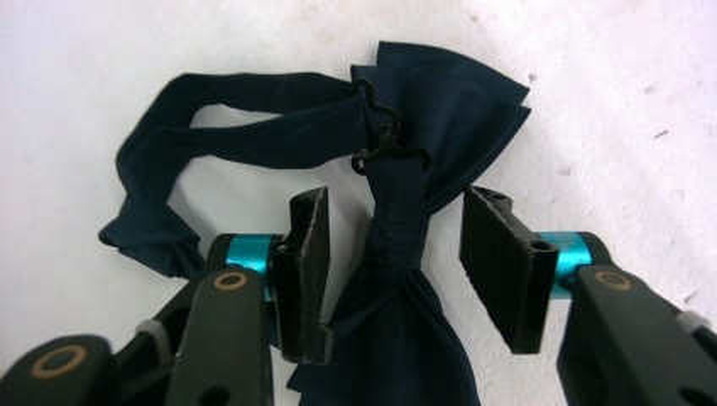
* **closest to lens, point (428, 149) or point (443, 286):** Point (428, 149).
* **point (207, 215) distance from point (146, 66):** 54 mm.
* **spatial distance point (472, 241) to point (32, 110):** 147 mm.
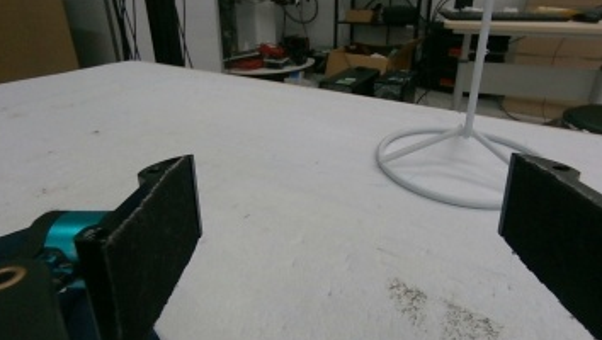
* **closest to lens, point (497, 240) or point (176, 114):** Point (497, 240).
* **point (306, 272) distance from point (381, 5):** 3305 mm.
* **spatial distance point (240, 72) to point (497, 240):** 2878 mm.
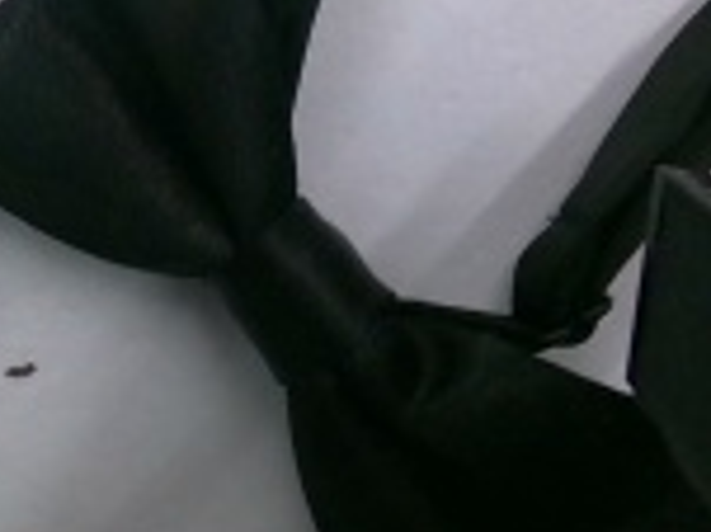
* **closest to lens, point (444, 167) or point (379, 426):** Point (379, 426).
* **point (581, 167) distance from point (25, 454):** 78 mm.
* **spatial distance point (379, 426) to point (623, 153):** 49 mm.
